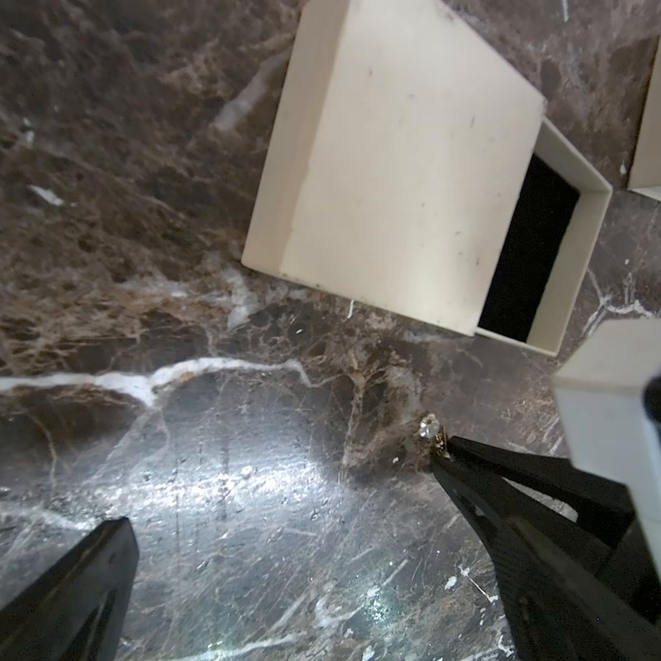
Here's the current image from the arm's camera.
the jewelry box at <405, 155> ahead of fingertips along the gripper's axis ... 51 mm.
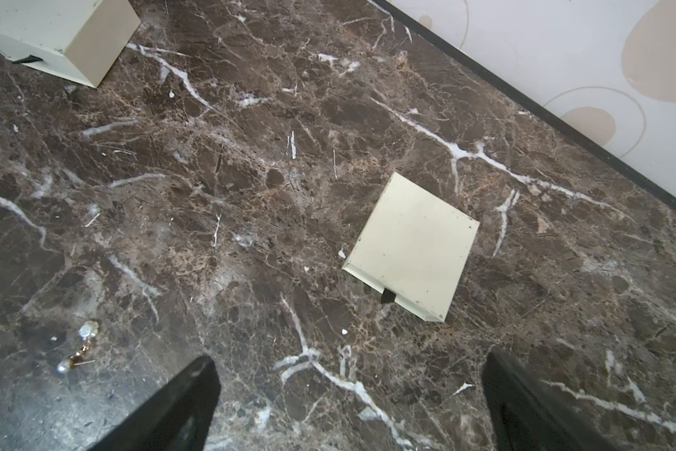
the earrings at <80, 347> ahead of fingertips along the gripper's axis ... 70 mm.
